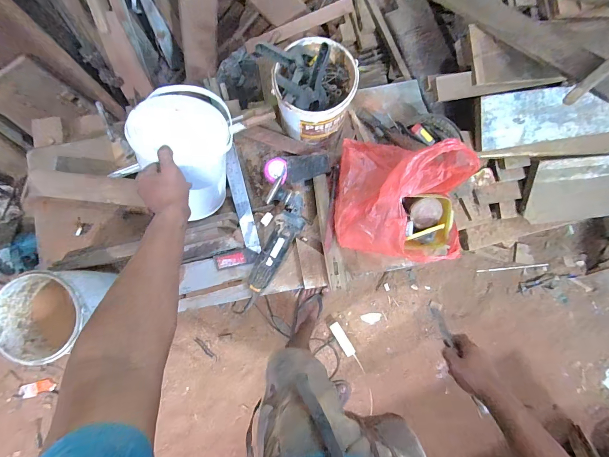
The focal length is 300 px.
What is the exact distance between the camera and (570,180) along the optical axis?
914mm

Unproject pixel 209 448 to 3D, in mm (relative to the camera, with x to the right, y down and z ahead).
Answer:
(-388, 906, 1241)

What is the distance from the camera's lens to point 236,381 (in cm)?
128.3

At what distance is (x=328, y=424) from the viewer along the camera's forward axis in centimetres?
48.5

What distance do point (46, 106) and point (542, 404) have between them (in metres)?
2.394

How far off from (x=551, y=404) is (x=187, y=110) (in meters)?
1.930

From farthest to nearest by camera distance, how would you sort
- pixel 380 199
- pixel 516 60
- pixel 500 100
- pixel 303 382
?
pixel 500 100 → pixel 516 60 → pixel 380 199 → pixel 303 382

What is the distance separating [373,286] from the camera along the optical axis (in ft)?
4.401

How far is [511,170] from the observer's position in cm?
87.9

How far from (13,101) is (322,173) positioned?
1.043 meters

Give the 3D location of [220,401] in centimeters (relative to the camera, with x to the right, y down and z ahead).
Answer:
(-35.4, 73.1, 127.4)

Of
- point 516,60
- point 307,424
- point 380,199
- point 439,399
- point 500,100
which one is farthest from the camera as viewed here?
point 439,399

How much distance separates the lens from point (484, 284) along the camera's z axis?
138.0cm

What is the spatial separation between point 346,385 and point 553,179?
1079mm

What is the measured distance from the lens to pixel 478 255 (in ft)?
4.494

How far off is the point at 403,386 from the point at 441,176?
1.158m

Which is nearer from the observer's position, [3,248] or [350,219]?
[350,219]

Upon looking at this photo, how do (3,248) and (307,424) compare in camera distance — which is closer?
(307,424)

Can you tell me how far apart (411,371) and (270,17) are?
1538 millimetres

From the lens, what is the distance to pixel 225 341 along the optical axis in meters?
1.288

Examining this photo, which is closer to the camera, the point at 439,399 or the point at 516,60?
the point at 516,60

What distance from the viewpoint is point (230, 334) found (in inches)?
50.75

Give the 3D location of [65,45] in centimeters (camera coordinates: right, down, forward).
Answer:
(-75.8, -58.1, 96.0)
